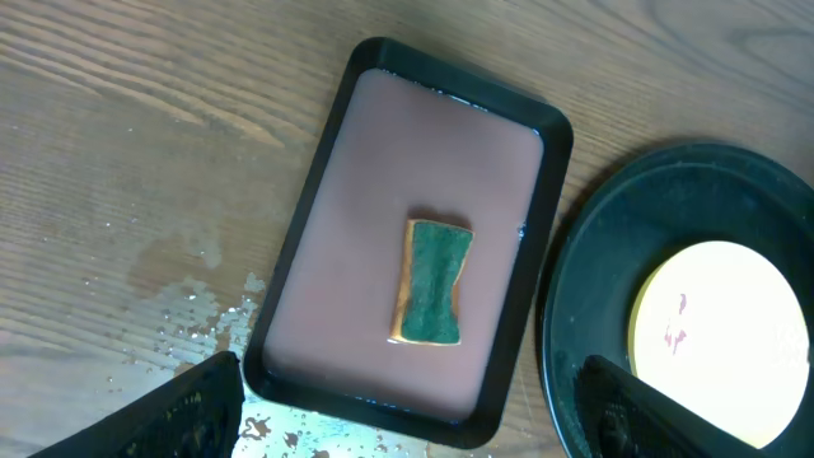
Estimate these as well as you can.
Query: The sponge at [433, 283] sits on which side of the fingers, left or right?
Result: Right
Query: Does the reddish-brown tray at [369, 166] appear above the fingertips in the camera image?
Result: Yes
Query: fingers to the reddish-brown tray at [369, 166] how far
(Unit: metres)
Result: ~0.252 meters
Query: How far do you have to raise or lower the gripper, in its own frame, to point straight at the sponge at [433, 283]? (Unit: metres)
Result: Down 0.106 meters
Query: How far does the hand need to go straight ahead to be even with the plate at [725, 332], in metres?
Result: ~0.227 meters
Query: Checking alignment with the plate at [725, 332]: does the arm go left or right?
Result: Right
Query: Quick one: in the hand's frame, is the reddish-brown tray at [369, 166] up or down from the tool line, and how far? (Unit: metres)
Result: Down 0.028 meters
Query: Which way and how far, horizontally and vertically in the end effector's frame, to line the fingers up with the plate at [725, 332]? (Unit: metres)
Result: Right 0.291 meters and down 0.179 meters
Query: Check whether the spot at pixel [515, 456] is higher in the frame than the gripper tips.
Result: No
